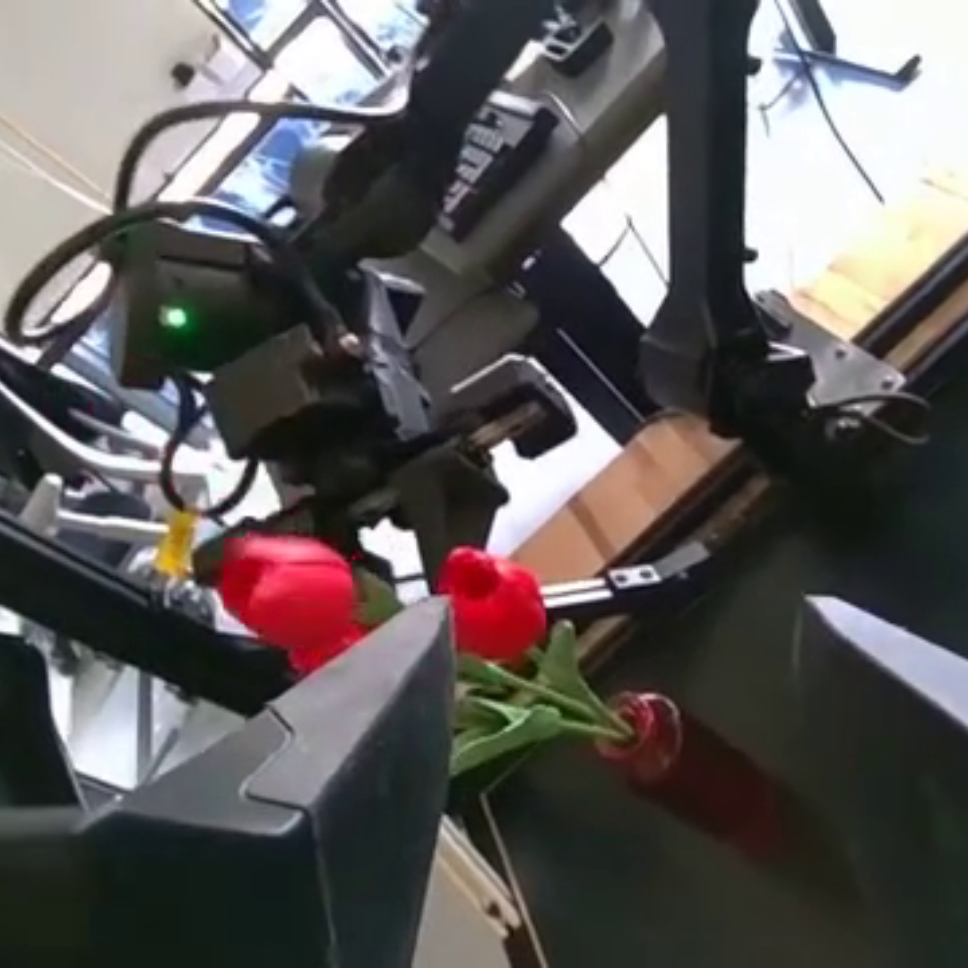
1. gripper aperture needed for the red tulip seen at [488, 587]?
0.039 m.
